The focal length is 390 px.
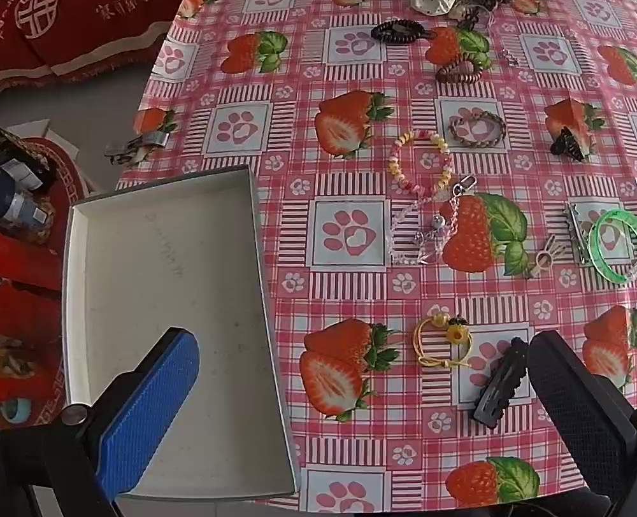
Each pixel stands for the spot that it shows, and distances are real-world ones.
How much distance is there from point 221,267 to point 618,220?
15.75 inches

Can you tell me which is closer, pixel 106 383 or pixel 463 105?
pixel 106 383

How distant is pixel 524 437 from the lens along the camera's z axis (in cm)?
28.0

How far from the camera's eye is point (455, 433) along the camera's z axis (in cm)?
29.4

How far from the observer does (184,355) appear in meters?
0.11

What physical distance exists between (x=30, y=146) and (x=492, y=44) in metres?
0.84

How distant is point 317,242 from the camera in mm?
358

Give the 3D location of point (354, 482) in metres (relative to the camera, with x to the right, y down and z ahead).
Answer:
(0.025, 0.190, 0.294)

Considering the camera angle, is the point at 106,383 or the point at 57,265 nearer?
the point at 106,383

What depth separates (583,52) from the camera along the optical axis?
0.38 meters

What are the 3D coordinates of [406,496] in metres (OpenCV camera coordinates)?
(0.067, 0.203, 0.282)

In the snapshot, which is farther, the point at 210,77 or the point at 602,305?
the point at 210,77

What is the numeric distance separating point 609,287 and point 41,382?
2.717 ft

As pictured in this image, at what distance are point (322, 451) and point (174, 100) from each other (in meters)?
0.43

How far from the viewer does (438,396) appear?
1.004 feet

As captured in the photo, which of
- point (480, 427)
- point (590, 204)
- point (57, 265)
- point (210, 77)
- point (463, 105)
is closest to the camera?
point (480, 427)

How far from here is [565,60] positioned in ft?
1.24

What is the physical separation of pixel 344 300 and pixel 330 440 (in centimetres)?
12.3

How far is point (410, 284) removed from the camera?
0.34m

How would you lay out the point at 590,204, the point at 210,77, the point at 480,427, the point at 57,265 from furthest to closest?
1. the point at 57,265
2. the point at 210,77
3. the point at 590,204
4. the point at 480,427

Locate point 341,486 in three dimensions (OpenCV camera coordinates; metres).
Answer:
(0.014, 0.194, 0.294)

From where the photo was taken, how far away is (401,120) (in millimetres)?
383

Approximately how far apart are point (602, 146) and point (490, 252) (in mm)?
197
